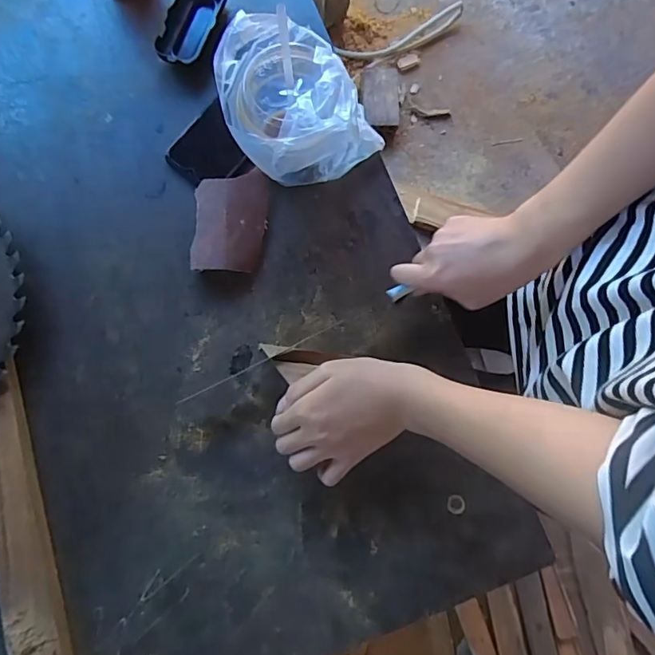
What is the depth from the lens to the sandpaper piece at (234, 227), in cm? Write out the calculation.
Opposite edges: (251, 168), (250, 273)
Actual size across the line of sight ~ 10.7 cm
Apparent size = sqrt((251 - 250)**2 + (273 - 168)**2) = 105 px
Focal length ~ 500 px
Depth = focal length * actual size / apparent size = 500 * 10.7 / 105 = 51.0 cm
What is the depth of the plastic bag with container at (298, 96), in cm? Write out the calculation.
Opposite edges: (238, 12), (334, 180)
Actual size across the line of sight ~ 18.3 cm
Apparent size = sqrt((334 - 238)**2 + (180 - 12)**2) = 193 px
Depth = focal length * actual size / apparent size = 500 * 18.3 / 193 = 47.4 cm
